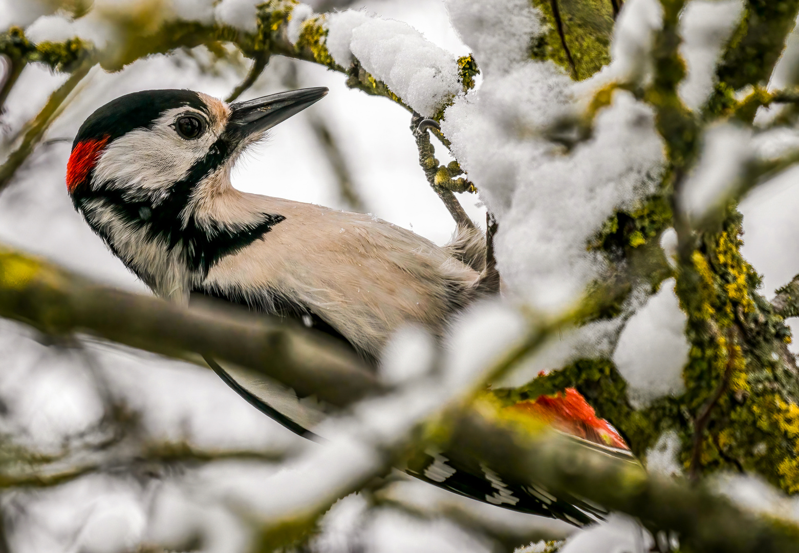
Seen from the camera, of the spot at pixel (235, 464) and the snow clump at pixel (394, 58) the further one is the spot at pixel (235, 464).
Comparing the spot at pixel (56, 430) and the woodpecker, the smaller distance from the camera belongs to the woodpecker.
Looking through the camera, the spot at pixel (665, 375) is about 149 millimeters away.
